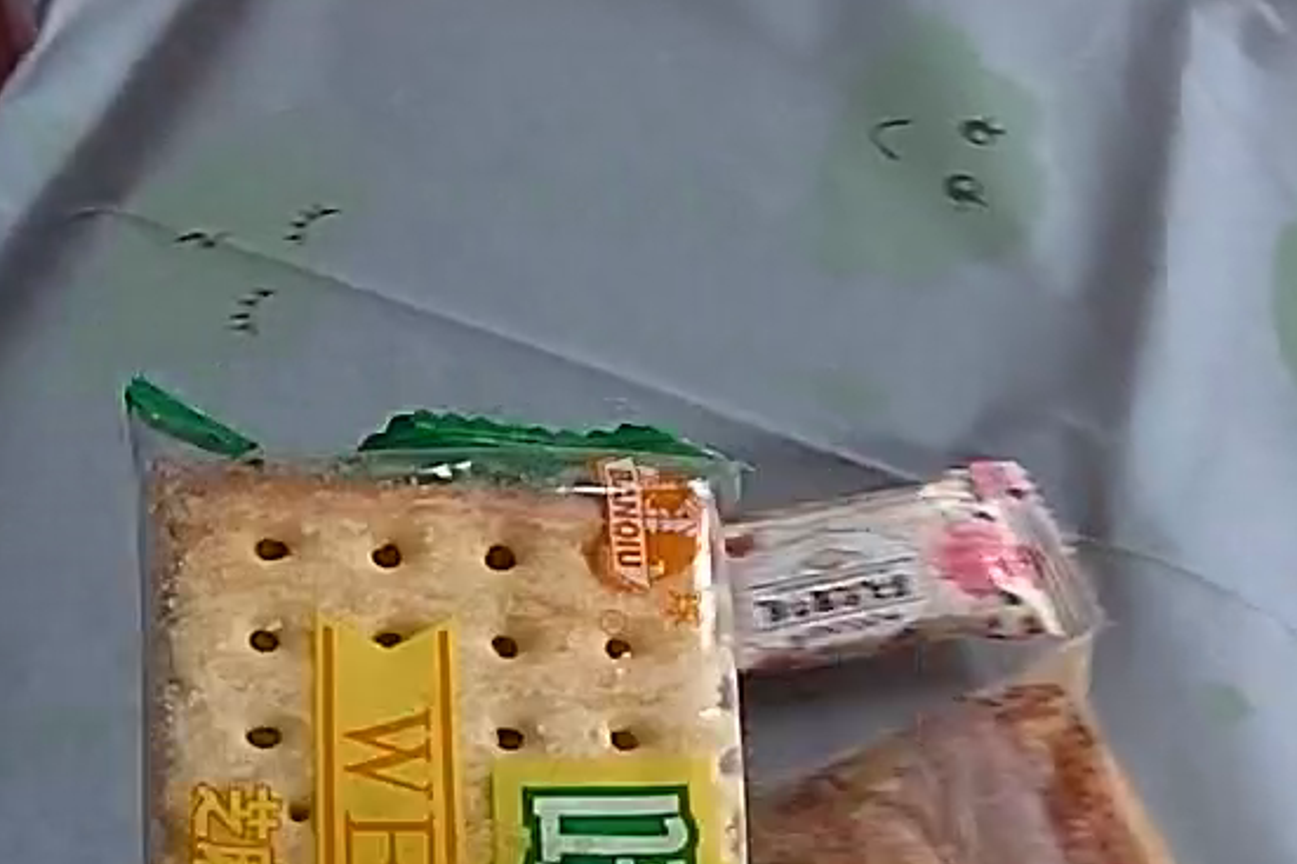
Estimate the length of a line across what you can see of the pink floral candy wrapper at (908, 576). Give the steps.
Real span ≈ 2.4 cm
Opposite edges: (898, 488), (916, 645)
Span in the image = sqrt((916 - 898)^2 + (645 - 488)^2) = 158 px
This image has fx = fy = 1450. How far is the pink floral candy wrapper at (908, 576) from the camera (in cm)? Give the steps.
Distance from the camera = focal length * real span / span in the image = 1450 * 2.4 / 158 = 22.0 cm
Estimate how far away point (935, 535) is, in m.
0.210
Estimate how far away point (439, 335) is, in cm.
24.7
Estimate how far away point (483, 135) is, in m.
0.268
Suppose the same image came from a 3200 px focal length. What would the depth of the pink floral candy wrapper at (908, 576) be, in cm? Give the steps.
Distance from the camera = focal length * real span / span in the image = 3200 * 2.4 / 158 = 48.6 cm
